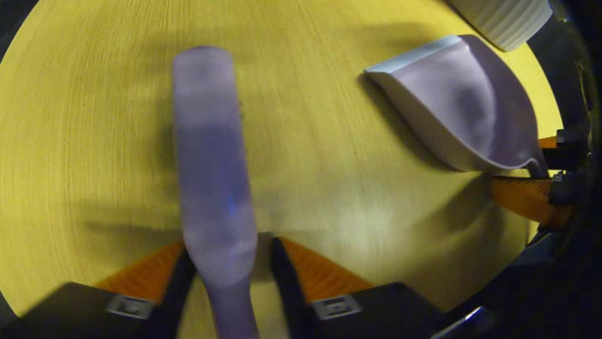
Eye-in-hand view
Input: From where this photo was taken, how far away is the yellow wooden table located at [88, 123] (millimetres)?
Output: Approximately 146 mm.
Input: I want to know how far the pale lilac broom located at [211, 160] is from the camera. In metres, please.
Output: Approximately 0.112 m.
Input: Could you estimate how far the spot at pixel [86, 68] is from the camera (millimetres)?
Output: Approximately 147 mm.
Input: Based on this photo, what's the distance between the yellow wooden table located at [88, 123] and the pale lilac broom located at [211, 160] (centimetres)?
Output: Approximately 14.8 cm.
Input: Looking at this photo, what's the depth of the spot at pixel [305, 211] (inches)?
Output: Approximately 7.0 in.
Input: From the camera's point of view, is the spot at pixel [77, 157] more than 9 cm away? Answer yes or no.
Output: Yes.
